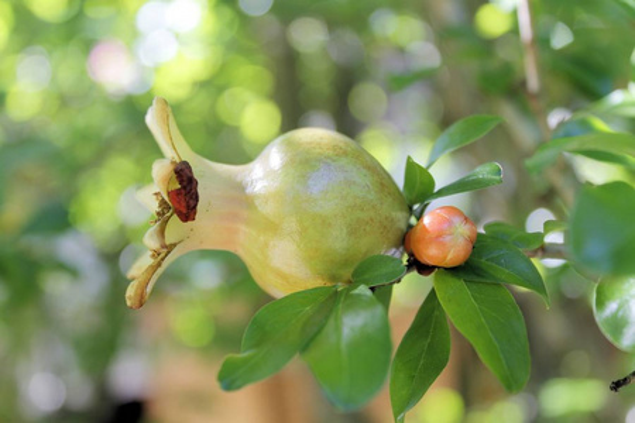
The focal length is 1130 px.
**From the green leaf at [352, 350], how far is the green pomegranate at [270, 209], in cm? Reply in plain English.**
A straight line from the green leaf at [352, 350] to the green pomegranate at [270, 209] would be 4.7 cm long.

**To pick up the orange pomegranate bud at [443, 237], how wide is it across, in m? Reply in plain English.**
From the image, the width of the orange pomegranate bud at [443, 237] is estimated at 0.012 m.

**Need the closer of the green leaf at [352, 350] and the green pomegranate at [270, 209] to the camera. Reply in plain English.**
For the green leaf at [352, 350] versus the green pomegranate at [270, 209], closer to the camera is the green leaf.

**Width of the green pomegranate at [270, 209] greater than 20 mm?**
Yes.

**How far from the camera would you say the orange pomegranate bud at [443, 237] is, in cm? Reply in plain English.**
The camera sees the orange pomegranate bud at [443, 237] at a depth of 22.2 cm.

